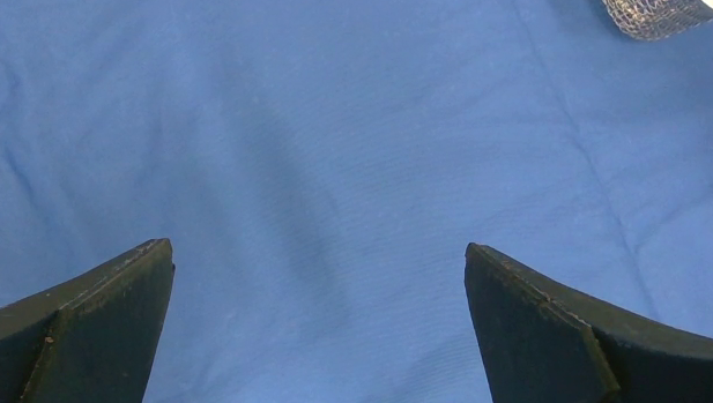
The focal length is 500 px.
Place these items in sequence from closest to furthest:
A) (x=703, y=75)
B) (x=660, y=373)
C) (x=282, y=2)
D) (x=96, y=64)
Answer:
1. (x=660, y=373)
2. (x=96, y=64)
3. (x=282, y=2)
4. (x=703, y=75)

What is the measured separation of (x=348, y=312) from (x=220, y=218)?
0.298 ft

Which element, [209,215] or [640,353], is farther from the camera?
[209,215]

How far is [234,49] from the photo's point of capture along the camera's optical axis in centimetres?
28.7

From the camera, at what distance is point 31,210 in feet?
0.847

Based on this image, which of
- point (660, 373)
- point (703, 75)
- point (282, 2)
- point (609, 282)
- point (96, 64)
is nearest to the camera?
point (660, 373)

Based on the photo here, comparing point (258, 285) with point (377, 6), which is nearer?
point (258, 285)

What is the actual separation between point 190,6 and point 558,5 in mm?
235

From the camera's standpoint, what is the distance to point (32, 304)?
9.4cm

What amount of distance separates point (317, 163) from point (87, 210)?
0.130 metres

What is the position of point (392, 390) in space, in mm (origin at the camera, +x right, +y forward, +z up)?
(20, 291, -109)

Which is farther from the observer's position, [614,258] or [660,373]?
[614,258]

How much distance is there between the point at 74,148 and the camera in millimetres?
265

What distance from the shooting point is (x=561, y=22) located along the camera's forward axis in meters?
0.331

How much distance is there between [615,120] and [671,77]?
0.054m

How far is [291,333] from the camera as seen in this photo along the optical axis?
282 mm

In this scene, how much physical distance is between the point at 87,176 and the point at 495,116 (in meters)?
0.244

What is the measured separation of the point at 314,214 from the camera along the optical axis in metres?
0.289

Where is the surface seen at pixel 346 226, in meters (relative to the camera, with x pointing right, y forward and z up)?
(-0.007, 0.293, -0.015)

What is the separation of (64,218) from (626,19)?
356 mm

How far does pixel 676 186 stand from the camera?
1.109 ft

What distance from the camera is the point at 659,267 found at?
0.331m

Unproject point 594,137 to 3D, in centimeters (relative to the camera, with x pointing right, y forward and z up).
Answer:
(15.2, 32.9, 4.1)
